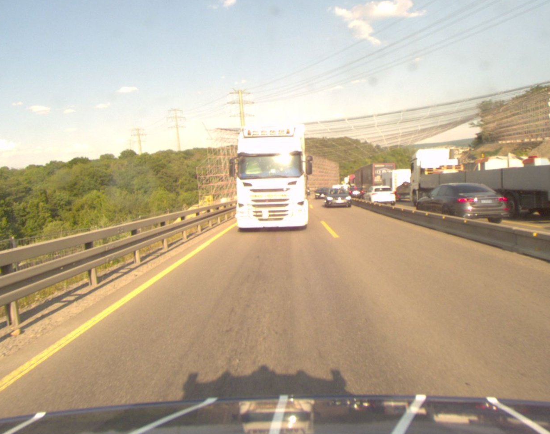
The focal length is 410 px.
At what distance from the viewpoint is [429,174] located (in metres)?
24.6

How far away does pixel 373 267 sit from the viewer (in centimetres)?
805

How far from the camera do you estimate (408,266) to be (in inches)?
313

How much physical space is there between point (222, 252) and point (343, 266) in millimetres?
3657

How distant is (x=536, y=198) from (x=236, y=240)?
34.4ft

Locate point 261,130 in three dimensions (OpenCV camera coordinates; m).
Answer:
(-0.46, -3.04, 14.11)

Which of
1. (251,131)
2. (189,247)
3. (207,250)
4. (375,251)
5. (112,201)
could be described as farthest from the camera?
(112,201)

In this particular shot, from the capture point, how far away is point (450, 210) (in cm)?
1368

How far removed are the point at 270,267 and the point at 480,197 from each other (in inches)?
317

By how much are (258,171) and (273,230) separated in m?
2.32

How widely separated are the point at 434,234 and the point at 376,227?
105 inches

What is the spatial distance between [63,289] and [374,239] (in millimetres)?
8484

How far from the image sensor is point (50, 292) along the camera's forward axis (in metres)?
5.27

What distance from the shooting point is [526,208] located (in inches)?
562

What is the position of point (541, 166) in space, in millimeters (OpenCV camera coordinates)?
(10394, -1956, 15490)

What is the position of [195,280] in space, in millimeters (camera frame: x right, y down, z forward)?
(-1458, 1145, 7514)

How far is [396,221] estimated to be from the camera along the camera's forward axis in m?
16.9

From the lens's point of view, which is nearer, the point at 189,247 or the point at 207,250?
the point at 207,250

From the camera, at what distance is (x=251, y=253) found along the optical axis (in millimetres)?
10294

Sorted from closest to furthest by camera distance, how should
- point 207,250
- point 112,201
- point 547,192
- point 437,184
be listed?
1. point 207,250
2. point 547,192
3. point 437,184
4. point 112,201

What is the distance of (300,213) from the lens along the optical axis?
583 inches

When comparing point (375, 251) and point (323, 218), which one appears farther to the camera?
point (323, 218)
